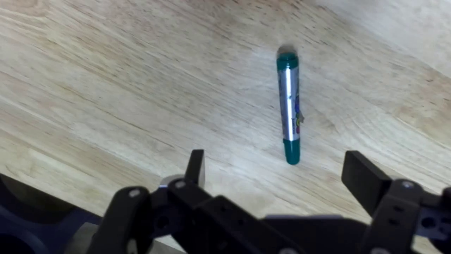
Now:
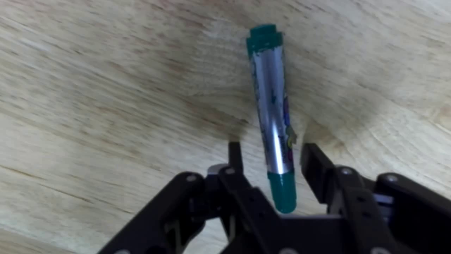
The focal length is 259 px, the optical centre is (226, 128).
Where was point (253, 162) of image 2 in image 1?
[275, 132]
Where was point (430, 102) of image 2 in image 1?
[393, 104]
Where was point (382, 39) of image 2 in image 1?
[363, 63]
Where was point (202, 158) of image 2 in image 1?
[243, 126]
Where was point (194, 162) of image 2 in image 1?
[238, 129]
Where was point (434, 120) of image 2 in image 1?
[395, 115]
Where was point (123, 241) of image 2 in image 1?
on the gripper
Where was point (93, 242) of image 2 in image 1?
[172, 172]
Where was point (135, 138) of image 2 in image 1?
[204, 112]
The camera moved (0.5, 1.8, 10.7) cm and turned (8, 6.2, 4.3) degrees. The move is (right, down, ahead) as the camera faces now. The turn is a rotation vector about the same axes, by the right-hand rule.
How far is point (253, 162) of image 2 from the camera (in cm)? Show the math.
Same point in image 1: (275, 132)
Lens distortion: small
Without the rotation = (275, 132) rotated by (-8, -6.2, -4.3) degrees = (248, 166)
Disparity in x = 248 − 253 = -5 px, too small to triangulate
Depth by eye ≈ 17.5 cm
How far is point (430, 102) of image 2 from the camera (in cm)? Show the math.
Same point in image 1: (393, 104)
Lens distortion: small
Without the rotation = (393, 104) rotated by (-8, -6.2, -4.3) degrees = (354, 130)
Disparity in x = 354 − 430 = -76 px
Pixels from centre = 354 − 226 = 128 px
Depth = (focal length × move right − pixels from centre × move ahead) / disparity = (259 × 0.5 − 128 × 10.7) / (-76) = (129.5 − 1369.6) / (-76) = -1240.1 / (-76) = 16.3 cm
